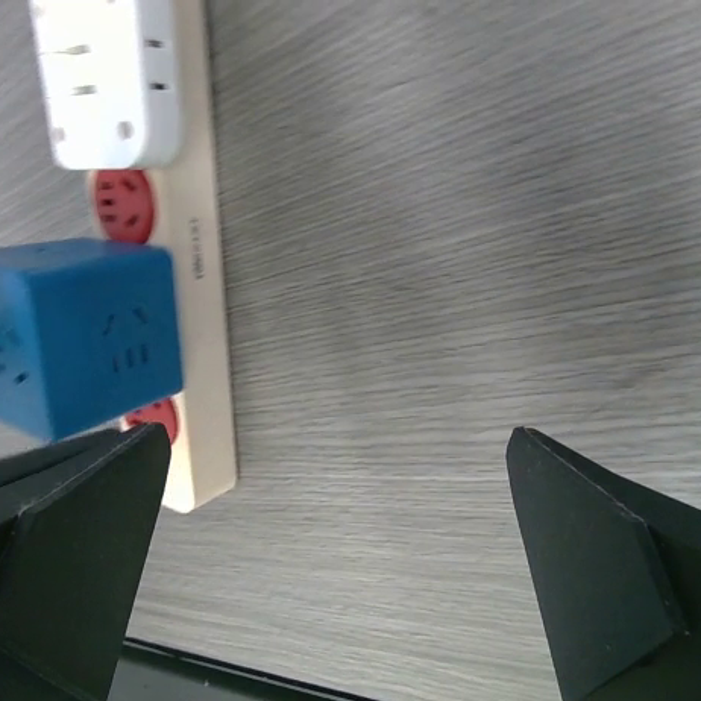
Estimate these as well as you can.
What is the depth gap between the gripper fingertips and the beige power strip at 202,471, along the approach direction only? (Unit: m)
Roughly 0.052 m.

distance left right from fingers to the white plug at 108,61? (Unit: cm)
Estimate: 7.5 cm to the left.

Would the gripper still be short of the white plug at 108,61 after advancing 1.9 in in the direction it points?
yes

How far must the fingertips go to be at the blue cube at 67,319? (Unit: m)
0.102 m in a straight line.

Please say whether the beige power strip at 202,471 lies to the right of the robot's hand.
no

